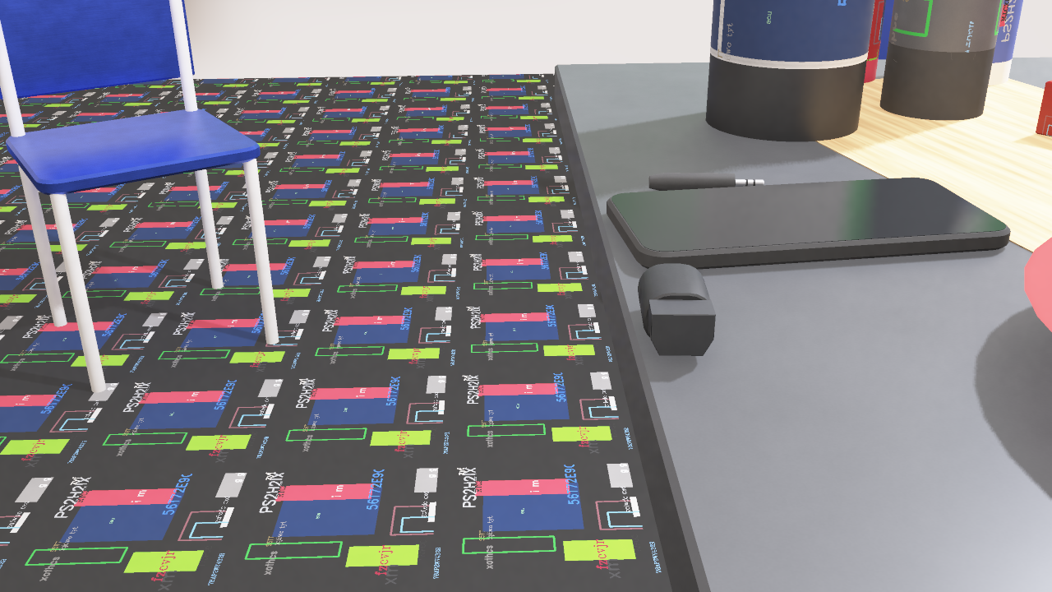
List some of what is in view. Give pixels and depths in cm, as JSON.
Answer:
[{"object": "phone", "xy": [801, 223], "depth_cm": 41.2}]

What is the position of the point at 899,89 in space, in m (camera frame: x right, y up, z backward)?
(0.224, 0.124, -0.599)

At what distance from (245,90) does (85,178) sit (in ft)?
9.341

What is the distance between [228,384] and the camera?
2105 mm

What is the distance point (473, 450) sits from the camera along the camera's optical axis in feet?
6.132

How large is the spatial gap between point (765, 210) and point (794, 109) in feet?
0.466

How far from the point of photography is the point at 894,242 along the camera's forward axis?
1.298ft

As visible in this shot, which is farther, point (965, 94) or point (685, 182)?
point (965, 94)

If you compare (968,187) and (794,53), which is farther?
(794,53)

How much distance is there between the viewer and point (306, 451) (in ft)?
6.131

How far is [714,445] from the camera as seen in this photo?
10.92 inches

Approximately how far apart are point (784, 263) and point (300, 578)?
1317 mm

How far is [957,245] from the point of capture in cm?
40.0

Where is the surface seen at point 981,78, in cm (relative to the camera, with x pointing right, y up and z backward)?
(26.7, 12.8, -58.6)

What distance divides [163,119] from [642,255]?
213.9 centimetres

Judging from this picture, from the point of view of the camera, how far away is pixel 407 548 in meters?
1.609

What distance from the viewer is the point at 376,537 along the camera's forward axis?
1.637 metres
